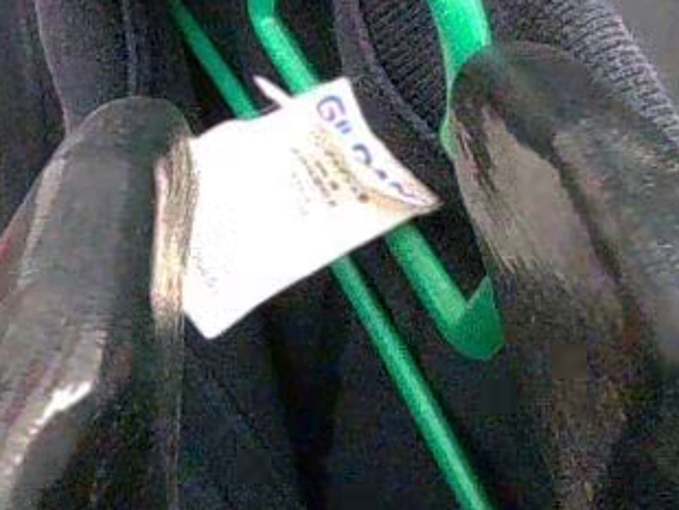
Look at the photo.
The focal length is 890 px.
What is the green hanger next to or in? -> The green hanger is inside the dark garment, behind its tag.
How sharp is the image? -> Somewhat blurry and grainy
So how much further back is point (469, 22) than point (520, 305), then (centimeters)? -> 2.5 cm
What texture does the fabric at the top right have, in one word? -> Ribbed
